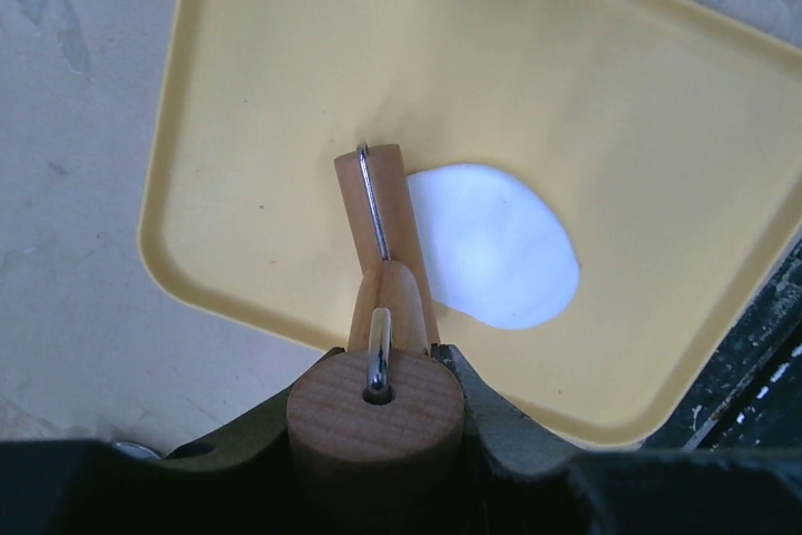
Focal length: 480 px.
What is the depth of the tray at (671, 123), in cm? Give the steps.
Physical size ≈ 32.0 cm
Opposite edges: (168, 58), (770, 269)
Apparent size = √((770 - 168)² + (269 - 58)²) = 638 px
Distance from the camera = focal length × physical size / apparent size = 480 × 32.0 / 638 = 24.1 cm
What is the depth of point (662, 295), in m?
0.261
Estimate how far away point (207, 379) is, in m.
0.291
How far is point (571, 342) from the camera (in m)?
0.273
